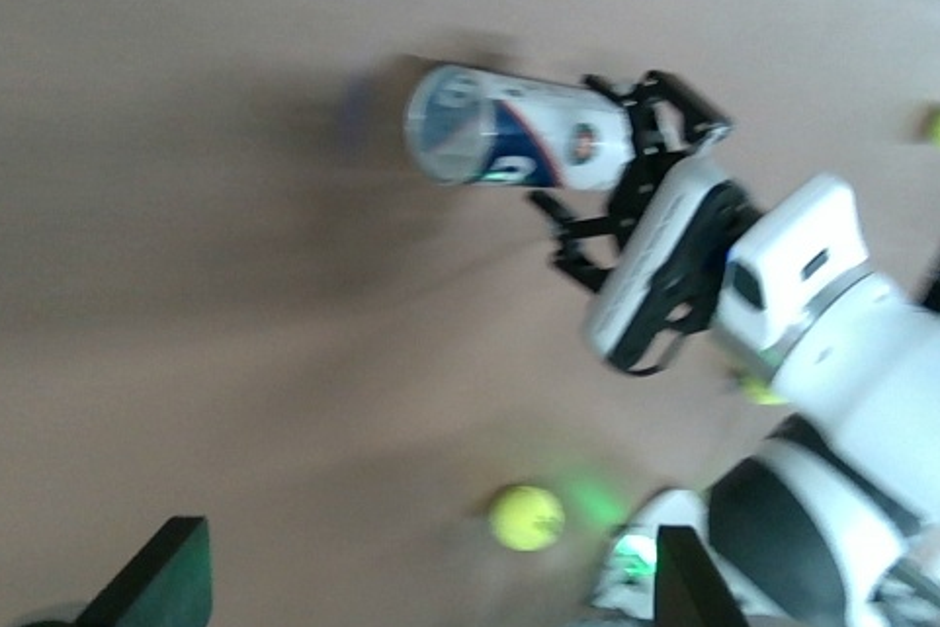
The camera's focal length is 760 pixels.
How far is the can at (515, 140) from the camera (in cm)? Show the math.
Real size ≈ 6.9 cm
Endpoints: (509, 183), (526, 79)
Size in the image = sqrt((526 - 509)^2 + (183 - 79)^2) = 105 px
Depth = focal length * real size / size in the image = 760 * 6.9 / 105 = 49.9 cm
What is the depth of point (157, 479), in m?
0.519
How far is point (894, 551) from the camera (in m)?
0.411
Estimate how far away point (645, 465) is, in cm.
104.2
